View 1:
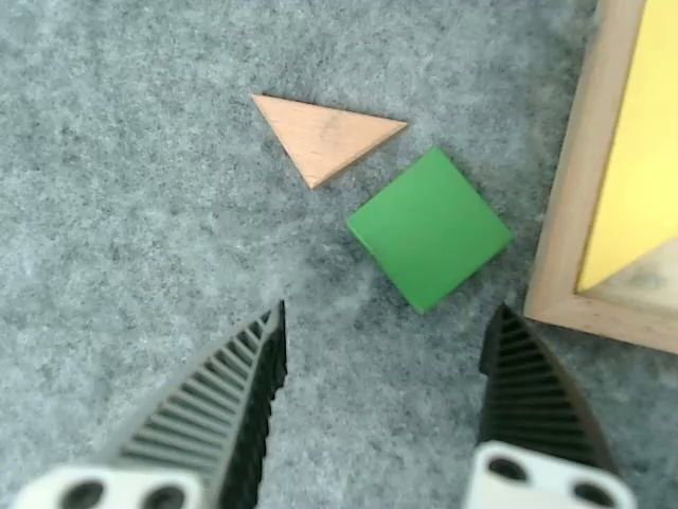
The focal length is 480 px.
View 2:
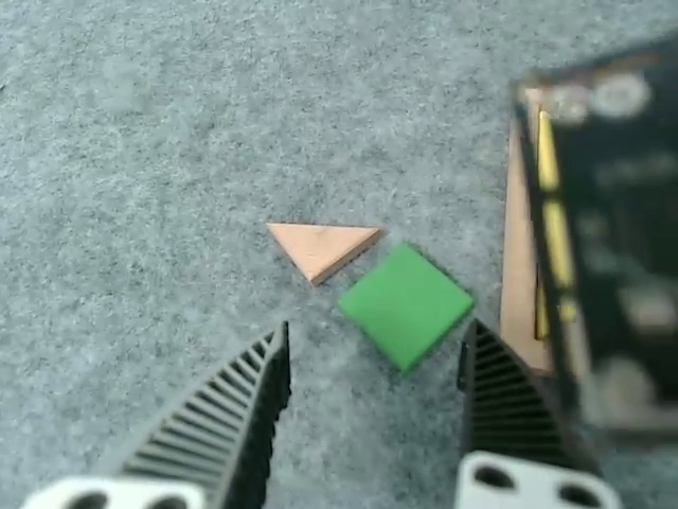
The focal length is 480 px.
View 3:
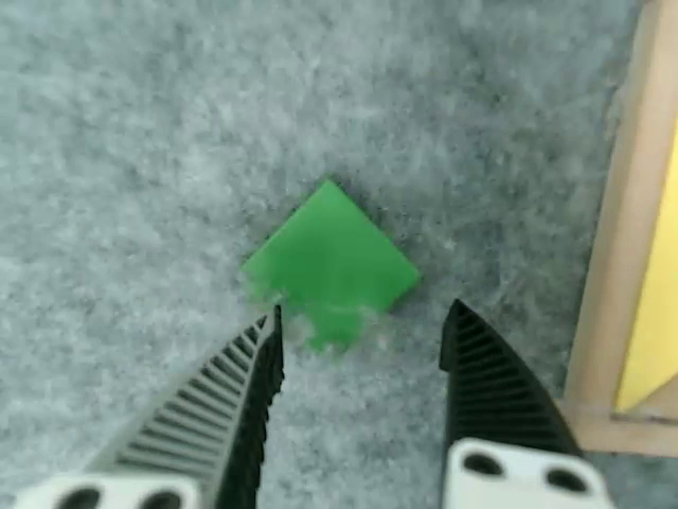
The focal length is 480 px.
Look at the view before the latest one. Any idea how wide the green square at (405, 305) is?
Something like 3.4 centimetres.

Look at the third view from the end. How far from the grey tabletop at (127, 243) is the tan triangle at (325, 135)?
Around 7.5 centimetres.

